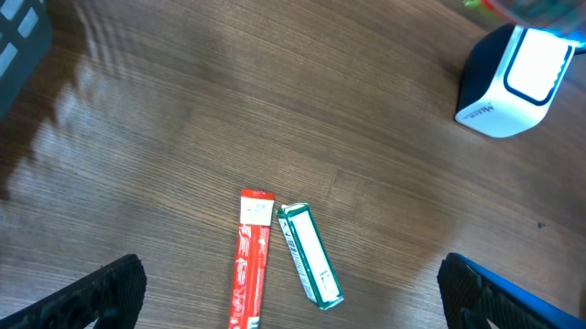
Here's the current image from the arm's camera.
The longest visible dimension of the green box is ten centimetres.
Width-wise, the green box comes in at three centimetres.
